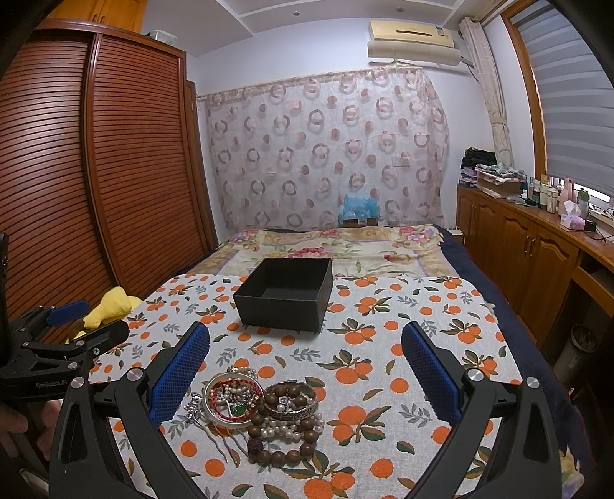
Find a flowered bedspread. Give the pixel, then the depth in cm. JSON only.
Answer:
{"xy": [325, 245], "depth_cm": 139.1}

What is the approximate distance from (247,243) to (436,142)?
1.834 meters

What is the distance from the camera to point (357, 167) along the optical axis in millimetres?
2006

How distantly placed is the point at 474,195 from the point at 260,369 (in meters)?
2.048

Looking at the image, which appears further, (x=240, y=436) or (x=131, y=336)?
(x=131, y=336)

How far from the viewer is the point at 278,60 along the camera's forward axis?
1.671 meters

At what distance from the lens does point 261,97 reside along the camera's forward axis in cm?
184.1

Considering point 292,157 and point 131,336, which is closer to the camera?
point 131,336

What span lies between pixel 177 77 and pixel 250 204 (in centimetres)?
146.9

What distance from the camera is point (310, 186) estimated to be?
7.038 feet

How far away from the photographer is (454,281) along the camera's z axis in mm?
383

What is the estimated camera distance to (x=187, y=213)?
4.184 feet

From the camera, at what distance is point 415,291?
0.378 meters

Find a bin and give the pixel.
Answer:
(580, 352)

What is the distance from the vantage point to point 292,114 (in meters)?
1.884

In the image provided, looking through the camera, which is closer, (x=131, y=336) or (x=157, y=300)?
(x=131, y=336)

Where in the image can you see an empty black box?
(286,298)

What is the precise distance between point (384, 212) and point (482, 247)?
3.165 feet

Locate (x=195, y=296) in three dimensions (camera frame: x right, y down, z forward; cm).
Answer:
(-23.0, 7.7, 45.1)

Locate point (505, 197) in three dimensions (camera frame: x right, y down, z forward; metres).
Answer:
(1.396, -0.434, 1.174)

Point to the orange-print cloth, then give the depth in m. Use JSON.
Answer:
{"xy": [384, 345], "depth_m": 0.284}
